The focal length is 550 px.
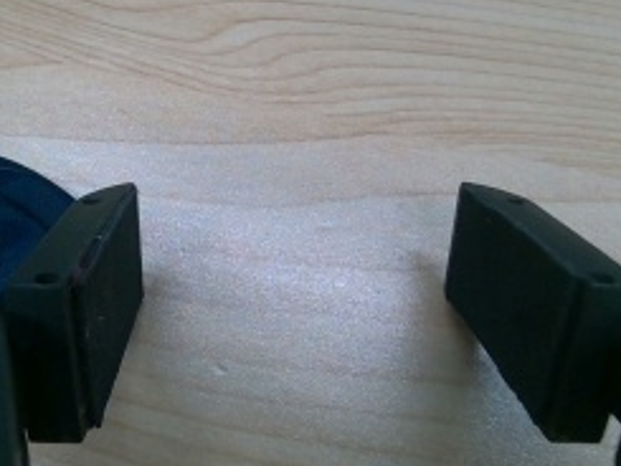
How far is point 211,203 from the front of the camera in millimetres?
115

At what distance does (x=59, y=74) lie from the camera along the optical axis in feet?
0.413

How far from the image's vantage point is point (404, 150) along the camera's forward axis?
0.412ft

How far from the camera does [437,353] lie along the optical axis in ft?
0.348

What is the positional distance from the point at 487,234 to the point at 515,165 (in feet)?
0.155

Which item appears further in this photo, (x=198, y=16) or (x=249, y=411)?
(x=198, y=16)

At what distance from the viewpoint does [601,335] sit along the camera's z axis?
0.231 feet

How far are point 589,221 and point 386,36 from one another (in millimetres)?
64

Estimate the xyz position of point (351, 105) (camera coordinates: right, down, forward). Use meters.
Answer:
(0.009, -0.030, 0.130)

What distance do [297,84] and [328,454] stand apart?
0.081 m

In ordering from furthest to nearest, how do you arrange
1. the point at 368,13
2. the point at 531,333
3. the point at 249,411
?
the point at 368,13 → the point at 249,411 → the point at 531,333

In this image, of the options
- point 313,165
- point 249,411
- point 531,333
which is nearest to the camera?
point 531,333

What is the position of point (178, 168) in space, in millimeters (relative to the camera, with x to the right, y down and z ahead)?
(-29, -14, 117)

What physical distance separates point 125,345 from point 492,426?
6.5 centimetres

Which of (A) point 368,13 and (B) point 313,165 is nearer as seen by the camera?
(B) point 313,165

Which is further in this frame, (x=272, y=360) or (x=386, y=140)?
(x=386, y=140)

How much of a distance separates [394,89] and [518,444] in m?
0.079

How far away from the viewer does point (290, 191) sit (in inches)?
4.63

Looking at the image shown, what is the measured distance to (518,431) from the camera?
102 millimetres

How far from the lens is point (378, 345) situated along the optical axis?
0.346ft

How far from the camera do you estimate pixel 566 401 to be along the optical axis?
73 millimetres

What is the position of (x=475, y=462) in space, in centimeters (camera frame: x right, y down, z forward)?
(2.7, 3.9, 9.9)

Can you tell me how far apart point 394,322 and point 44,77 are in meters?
0.098
